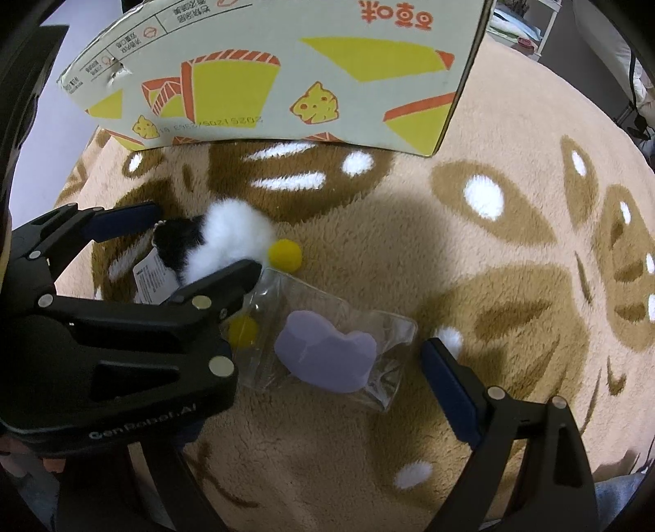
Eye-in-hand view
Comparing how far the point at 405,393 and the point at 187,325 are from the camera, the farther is the point at 405,393.
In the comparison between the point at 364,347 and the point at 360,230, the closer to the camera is the point at 364,347.
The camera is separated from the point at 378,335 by 11.1 centimeters.
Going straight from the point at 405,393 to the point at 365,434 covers 2.8 centimeters.
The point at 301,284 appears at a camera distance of 11.6 centimeters.
